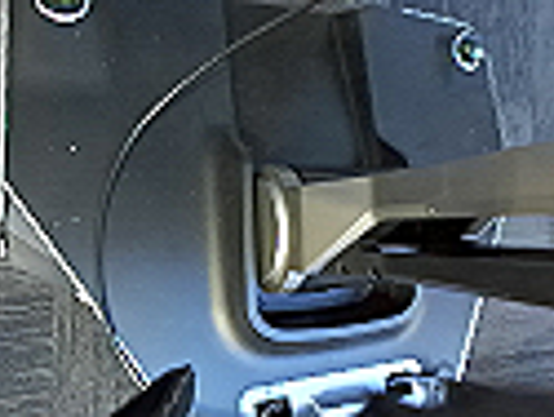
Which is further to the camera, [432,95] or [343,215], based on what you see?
[432,95]

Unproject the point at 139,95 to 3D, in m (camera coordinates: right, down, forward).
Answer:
(-0.141, -0.116, 0.400)

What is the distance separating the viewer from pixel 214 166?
1.363 ft

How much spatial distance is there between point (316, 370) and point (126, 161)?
29.3cm

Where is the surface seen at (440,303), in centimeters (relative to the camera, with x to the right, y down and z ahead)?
(20.4, 11.9, 51.1)

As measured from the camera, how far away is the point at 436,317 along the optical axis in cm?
50.4

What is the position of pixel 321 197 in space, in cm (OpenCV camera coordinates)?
(3.4, -0.9, 31.3)

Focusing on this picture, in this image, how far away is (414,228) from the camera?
0.31 meters

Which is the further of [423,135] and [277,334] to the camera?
[423,135]

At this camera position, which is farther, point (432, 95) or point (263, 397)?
point (432, 95)

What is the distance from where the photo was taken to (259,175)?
0.39 meters

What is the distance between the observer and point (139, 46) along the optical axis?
0.41 metres

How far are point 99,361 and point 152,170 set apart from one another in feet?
1.36

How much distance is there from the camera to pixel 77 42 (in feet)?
1.26

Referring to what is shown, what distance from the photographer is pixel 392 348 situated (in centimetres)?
46.9

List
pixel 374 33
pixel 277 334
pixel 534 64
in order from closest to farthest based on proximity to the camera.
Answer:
pixel 277 334 → pixel 374 33 → pixel 534 64

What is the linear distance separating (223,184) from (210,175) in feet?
0.06

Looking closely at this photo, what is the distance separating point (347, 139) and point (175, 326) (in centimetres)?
32.0

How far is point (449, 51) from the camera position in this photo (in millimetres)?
601

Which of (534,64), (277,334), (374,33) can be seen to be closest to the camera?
(277,334)

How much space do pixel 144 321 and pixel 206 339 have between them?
0.06m

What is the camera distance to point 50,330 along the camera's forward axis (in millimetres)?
603

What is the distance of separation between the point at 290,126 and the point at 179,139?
15.1 centimetres
